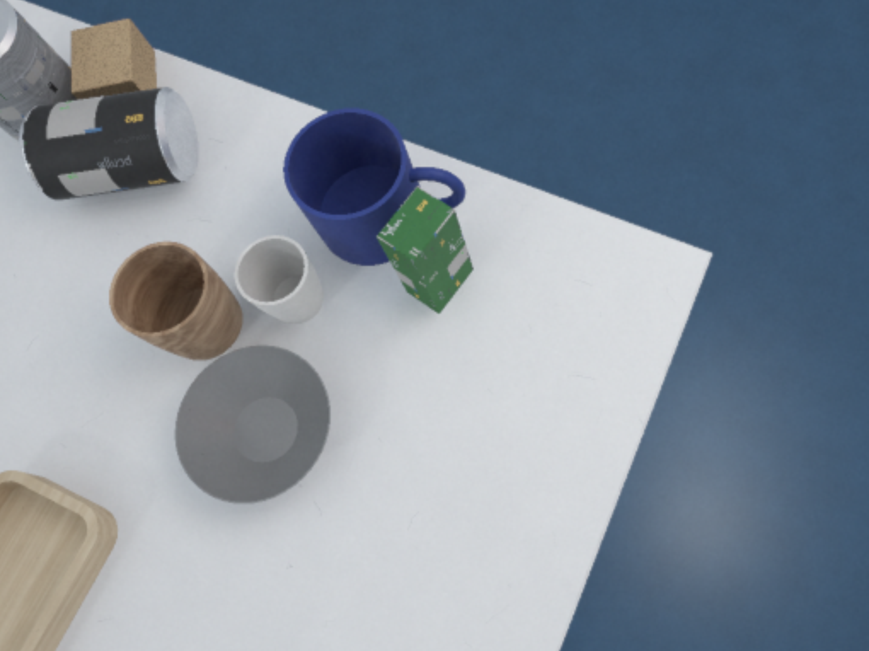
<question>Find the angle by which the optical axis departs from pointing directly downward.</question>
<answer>about 19°</answer>
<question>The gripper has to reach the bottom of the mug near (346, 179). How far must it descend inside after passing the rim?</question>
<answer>about 8 cm</answer>
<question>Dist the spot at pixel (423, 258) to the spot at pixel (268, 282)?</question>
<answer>about 16 cm</answer>
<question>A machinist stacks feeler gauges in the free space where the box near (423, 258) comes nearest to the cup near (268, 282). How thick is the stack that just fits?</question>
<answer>about 6 cm</answer>
